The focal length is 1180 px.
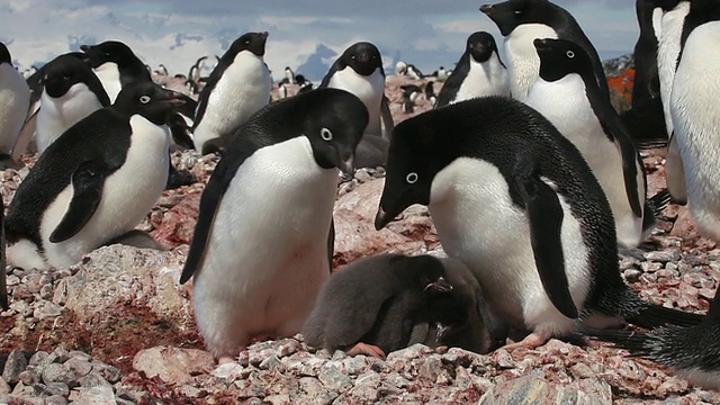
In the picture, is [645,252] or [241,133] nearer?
[241,133]

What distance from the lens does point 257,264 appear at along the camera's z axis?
5.07 metres

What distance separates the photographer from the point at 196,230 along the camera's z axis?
17.1 ft

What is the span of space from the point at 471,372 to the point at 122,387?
1.24m

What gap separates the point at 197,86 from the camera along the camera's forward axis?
2917 cm

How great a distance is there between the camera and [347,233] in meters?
6.99

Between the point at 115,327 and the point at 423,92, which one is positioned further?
the point at 423,92

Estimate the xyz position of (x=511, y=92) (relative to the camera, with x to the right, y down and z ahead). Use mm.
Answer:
(1215, -881, 9438)

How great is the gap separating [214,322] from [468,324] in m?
1.27

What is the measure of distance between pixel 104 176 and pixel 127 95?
682 mm

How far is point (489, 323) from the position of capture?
4715 millimetres

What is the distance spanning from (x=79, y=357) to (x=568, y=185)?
1.99m

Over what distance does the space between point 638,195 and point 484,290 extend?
83.4 inches

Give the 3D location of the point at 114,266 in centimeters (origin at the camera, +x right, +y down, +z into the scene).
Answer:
(-134, 35, 642)

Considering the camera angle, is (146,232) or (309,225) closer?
(309,225)

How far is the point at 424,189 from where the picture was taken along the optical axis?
4.66 metres

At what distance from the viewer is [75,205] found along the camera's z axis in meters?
7.20

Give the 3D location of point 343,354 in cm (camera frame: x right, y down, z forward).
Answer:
(-6, 57, 440)

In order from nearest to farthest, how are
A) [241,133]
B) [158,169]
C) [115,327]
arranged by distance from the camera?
[241,133], [115,327], [158,169]

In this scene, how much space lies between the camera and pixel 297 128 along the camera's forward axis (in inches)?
196

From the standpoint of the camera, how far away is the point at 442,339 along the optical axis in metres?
4.50

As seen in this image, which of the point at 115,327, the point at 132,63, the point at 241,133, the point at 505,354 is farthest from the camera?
the point at 132,63

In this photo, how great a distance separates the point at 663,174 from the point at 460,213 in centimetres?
455
